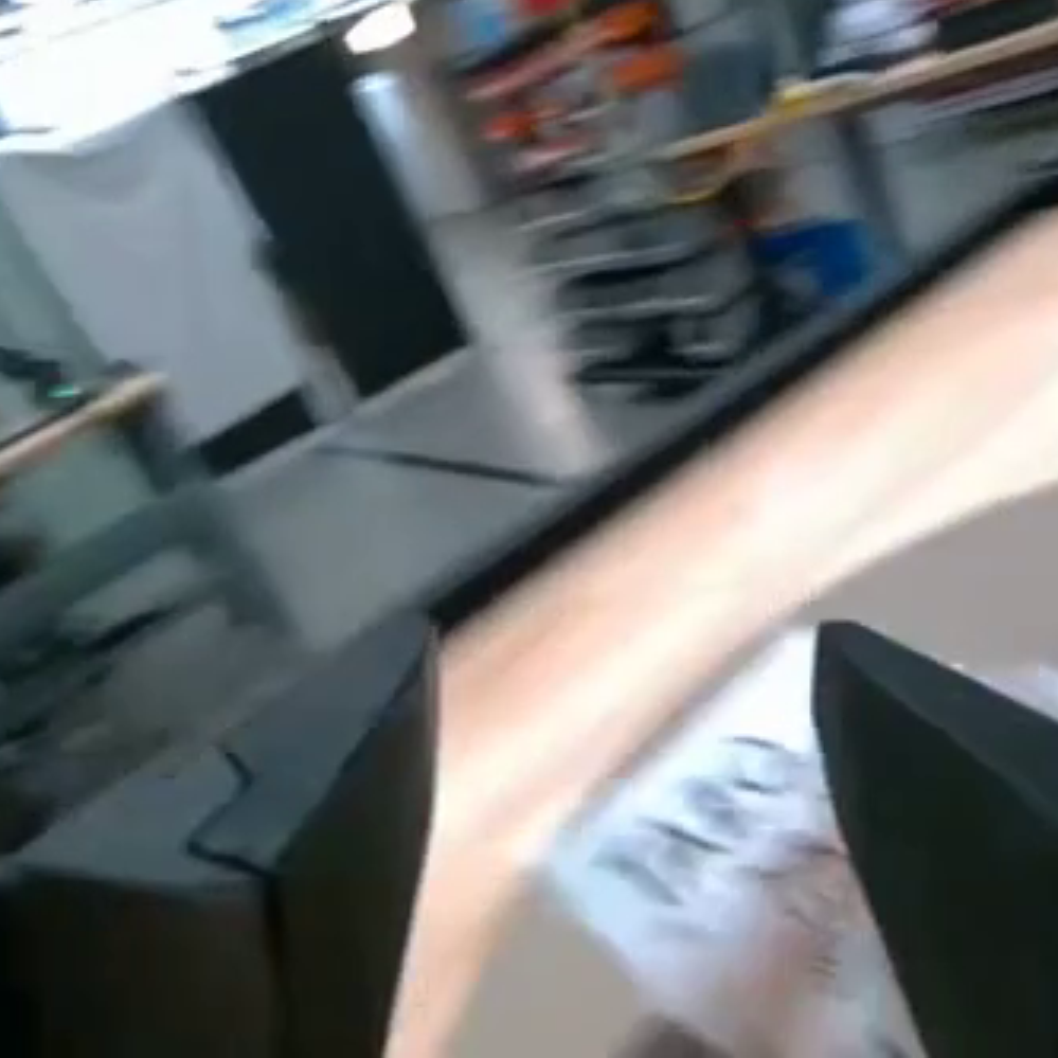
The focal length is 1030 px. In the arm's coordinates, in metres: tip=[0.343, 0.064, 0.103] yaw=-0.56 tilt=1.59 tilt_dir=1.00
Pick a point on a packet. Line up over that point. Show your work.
Packet: at (738, 837)
Spot straight below the gripper: (734, 946)
Gap right in the image ≈ 0.004 m
Gap up in the image ≈ 0.019 m
Image right, in the arm's axes = (cos(yaw), sin(yaw)) = (cos(-0.56), sin(-0.56)) = (0.847, -0.531)
Image up, in the arm's axes = (-sin(yaw), cos(yaw)) = (0.531, 0.847)
Move = gap right · image right + gap up · image up = 0.004 · (0.847, -0.531) + 0.019 · (0.531, 0.847) = (0.013, 0.014) m
New position = tip + move = (0.343, 0.064) + (0.013, 0.014) = (0.356, 0.078) m
Distance to move = √(0.013² + 0.014²) = 0.019 m
Lined up before moving (within 0.02 m)? 0.019 < 0.02, so yes
